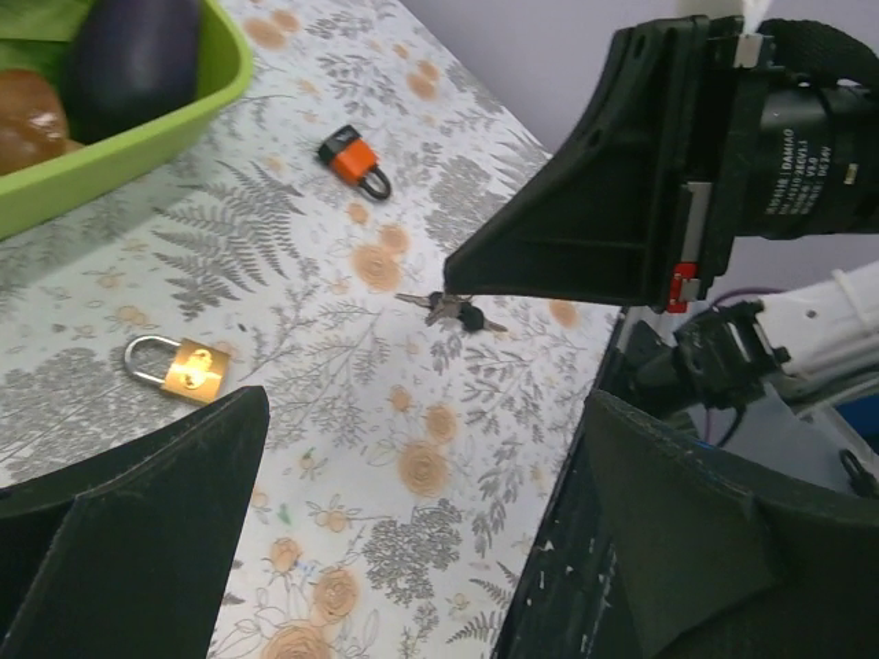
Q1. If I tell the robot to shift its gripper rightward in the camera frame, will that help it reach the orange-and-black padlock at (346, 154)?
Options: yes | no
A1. no

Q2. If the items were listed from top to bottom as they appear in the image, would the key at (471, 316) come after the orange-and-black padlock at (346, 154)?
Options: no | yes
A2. yes

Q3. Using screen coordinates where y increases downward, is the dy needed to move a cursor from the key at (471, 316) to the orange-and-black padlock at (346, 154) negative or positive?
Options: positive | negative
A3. negative

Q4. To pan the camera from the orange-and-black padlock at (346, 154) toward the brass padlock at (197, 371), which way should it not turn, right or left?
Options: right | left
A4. right

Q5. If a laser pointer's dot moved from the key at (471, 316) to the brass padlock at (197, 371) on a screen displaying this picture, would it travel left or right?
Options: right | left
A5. left

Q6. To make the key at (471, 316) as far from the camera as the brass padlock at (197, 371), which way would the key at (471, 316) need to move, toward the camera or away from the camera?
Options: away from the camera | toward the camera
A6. toward the camera

